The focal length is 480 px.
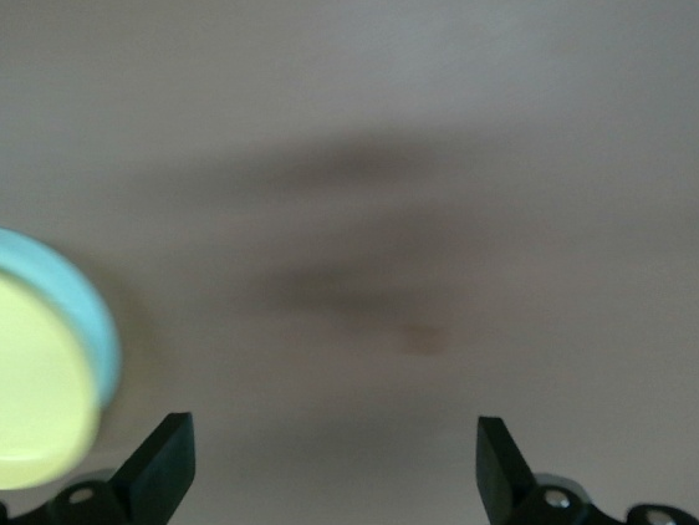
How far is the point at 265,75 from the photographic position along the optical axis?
304mm

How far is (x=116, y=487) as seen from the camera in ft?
0.383

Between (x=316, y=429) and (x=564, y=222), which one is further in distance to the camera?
(x=316, y=429)

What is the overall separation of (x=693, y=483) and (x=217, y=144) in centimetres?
43.6

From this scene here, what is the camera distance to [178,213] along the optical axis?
0.339 m

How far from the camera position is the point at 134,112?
1.050ft

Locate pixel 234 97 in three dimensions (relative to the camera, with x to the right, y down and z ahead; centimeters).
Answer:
(-7.4, -10.6, 31.1)

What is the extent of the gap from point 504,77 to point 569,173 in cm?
7.4

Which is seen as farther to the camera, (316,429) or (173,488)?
(316,429)

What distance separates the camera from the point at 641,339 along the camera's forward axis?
33.2 centimetres

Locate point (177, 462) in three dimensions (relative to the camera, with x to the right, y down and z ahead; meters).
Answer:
(-0.049, 0.057, 0.141)

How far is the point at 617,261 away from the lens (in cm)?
31.7

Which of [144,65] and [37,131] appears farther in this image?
[37,131]

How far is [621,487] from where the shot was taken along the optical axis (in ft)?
1.216

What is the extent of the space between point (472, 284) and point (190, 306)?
0.671 feet

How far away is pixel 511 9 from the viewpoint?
0.910 ft

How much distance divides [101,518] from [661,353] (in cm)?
36.0

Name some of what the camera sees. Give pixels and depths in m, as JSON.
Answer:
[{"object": "yellow plate", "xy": [21, 380], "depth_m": 0.360}]
